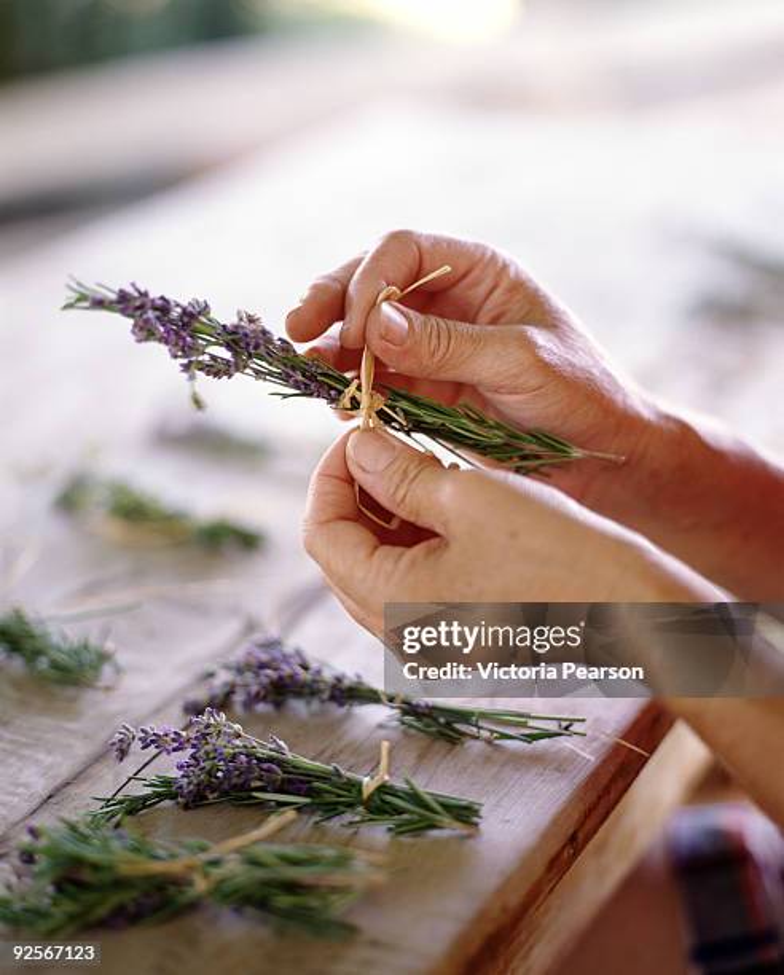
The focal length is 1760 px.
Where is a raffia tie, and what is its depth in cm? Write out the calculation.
Pixel: (367, 386)
Edges: (357, 507), (395, 287)
Size in pixels = √((395 − 357)² + (507 − 287)²) = 223 px
Actual size ≈ 8.3 cm
Distance = focal length × actual size / size in pixels = 1760 × 8.3 / 223 = 65.5 cm
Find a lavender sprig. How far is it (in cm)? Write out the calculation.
Pixel: (308, 373)
Edges: (74, 292), (604, 454)
Size in pixels = √((604 − 74)² + (454 − 292)²) = 554 px
Actual size ≈ 20.3 cm
Distance = focal length × actual size / size in pixels = 1760 × 20.3 / 554 = 64.5 cm
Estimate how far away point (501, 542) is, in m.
0.61
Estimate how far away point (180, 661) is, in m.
0.72
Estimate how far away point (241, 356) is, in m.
0.63
